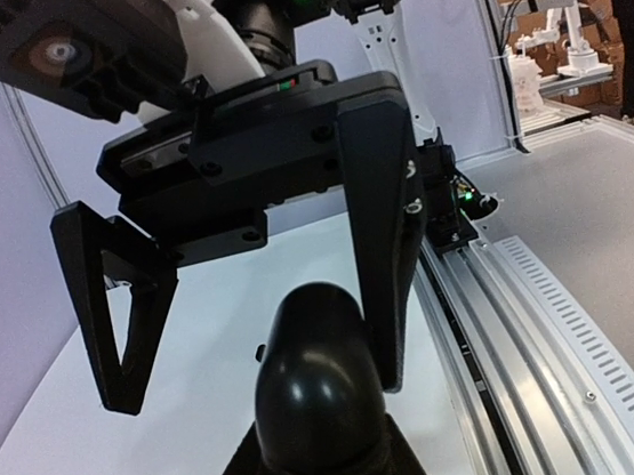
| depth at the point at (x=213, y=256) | 7 inches |
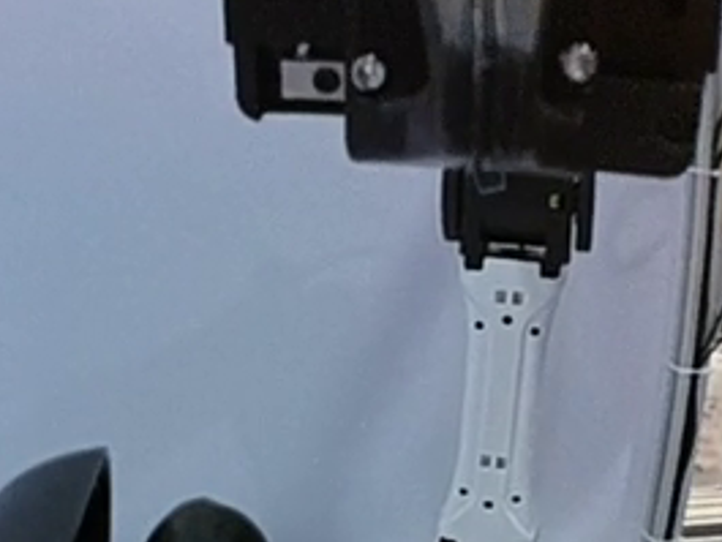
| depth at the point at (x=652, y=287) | 33 inches |
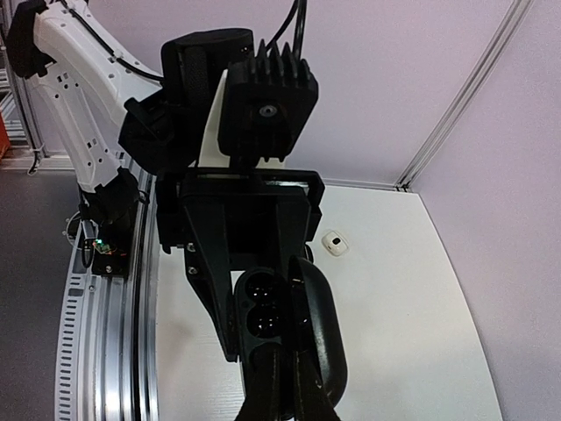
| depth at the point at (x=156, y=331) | 17 inches |
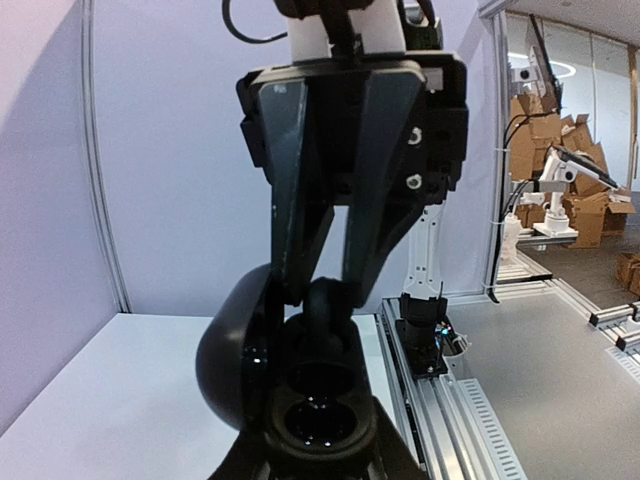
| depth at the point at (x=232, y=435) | 18 inches |
